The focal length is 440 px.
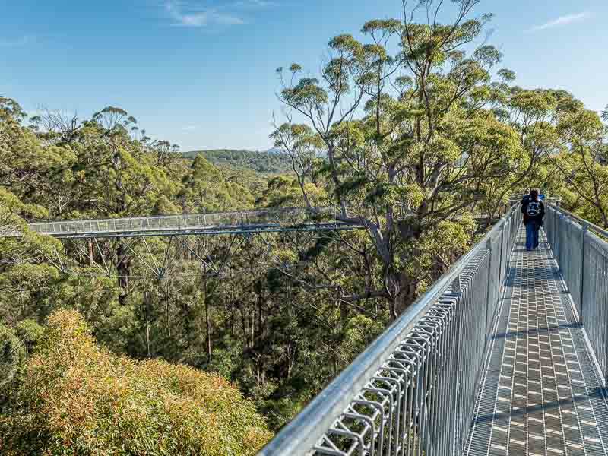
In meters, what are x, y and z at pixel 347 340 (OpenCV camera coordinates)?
(1.66, 4.28, 16.84)

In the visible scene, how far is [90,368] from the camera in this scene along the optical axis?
8.26 metres

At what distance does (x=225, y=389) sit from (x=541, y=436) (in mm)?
9914

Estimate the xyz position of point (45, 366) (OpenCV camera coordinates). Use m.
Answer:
(-4.89, 2.62, 8.39)

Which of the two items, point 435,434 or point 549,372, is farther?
point 549,372

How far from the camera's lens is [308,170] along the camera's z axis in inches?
755

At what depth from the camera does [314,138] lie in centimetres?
1755

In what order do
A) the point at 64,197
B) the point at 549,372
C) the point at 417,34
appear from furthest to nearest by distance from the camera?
the point at 64,197, the point at 417,34, the point at 549,372

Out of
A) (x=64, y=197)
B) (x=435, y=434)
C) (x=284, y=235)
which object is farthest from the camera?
(x=64, y=197)

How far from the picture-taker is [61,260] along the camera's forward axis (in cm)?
1953

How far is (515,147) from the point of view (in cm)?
1311

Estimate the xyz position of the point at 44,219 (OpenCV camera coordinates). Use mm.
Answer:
(-14533, -489, 24844)

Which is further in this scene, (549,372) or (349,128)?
(349,128)

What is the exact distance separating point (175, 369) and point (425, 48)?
1203cm

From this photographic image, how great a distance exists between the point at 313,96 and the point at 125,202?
19259mm

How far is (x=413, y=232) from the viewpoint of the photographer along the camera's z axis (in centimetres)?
1437

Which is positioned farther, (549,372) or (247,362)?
(247,362)

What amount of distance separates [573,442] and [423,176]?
12.6 m

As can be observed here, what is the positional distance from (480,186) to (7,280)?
58.4 ft

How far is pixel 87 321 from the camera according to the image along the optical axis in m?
21.0

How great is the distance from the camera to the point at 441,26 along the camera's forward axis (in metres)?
14.2

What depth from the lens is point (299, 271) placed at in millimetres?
19406

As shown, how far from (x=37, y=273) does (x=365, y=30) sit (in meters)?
15.2
